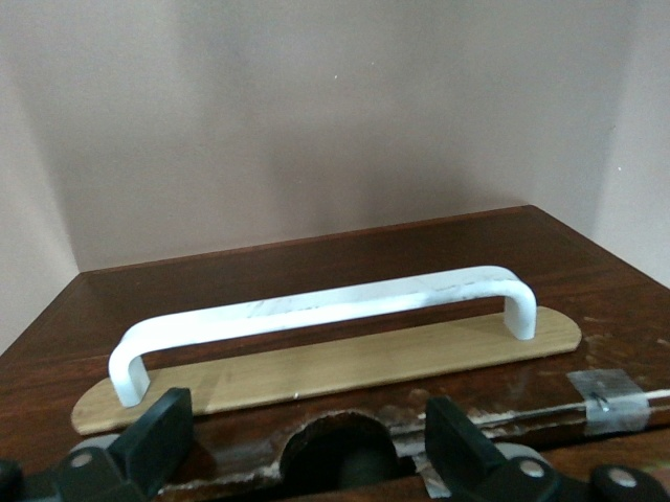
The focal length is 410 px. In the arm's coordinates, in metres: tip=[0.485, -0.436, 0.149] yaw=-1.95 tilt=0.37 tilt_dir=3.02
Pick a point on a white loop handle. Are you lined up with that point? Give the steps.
White loop handle: at (325, 309)
Spot straight below the gripper: (312, 408)
Gap right in the image: about 0.007 m
Gap up in the image: about 0.047 m
Image right, in the arm's axes = (cos(yaw), sin(yaw)) = (cos(-1.95), sin(-1.95)) = (-0.370, -0.929)
Image up, in the arm's axes = (-sin(yaw), cos(yaw)) = (0.929, -0.370)
Move = gap right * image right + gap up * image up = 0.007 * (-0.370, -0.929) + 0.047 * (0.929, -0.370) = (0.041, -0.024) m
Target = tip + move = (0.485, -0.436) + (0.041, -0.024) = (0.526, -0.460) m
Length of the move = sqrt(0.041^2 + (-0.024)^2) = 0.048 m
Lined up (within 0.02 m)? 0.048 >= 0.02, so no
